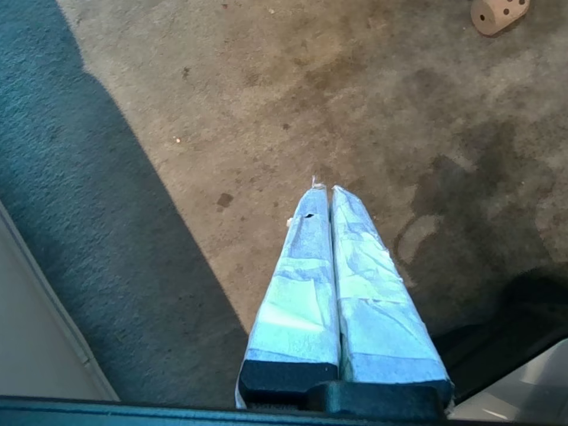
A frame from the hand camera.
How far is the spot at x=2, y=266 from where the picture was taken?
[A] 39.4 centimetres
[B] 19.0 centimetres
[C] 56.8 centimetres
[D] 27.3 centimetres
[A]
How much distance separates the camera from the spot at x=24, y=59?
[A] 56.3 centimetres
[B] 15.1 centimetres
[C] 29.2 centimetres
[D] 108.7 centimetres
[A]
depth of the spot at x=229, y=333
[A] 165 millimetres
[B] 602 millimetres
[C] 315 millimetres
[B]
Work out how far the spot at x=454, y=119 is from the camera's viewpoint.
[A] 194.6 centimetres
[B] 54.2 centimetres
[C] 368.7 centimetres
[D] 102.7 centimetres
[B]
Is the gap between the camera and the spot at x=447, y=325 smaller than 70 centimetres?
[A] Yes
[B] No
[A]
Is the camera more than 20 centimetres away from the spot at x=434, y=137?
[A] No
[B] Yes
[B]
